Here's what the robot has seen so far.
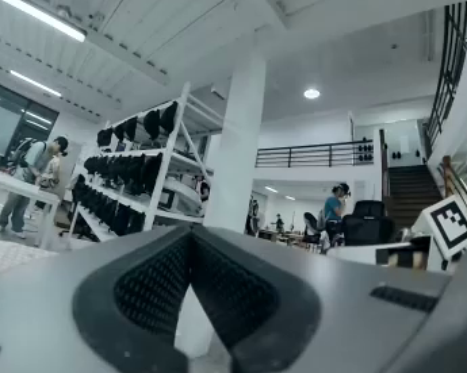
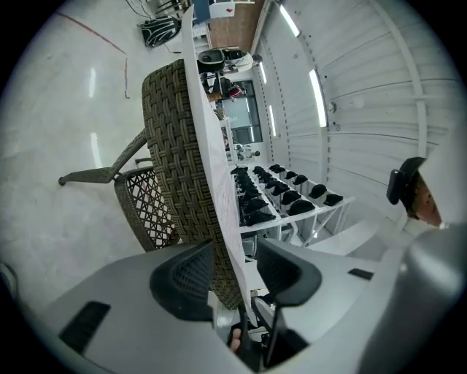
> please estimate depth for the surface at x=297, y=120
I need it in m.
2.92 m
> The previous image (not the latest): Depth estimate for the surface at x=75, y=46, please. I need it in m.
2.04 m
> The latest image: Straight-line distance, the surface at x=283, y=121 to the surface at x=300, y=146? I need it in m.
1.27 m
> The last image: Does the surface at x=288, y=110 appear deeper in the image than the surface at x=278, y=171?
yes
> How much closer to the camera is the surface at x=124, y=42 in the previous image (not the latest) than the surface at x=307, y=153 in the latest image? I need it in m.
0.91 m
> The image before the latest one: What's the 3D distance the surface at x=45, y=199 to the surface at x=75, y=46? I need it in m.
2.44 m
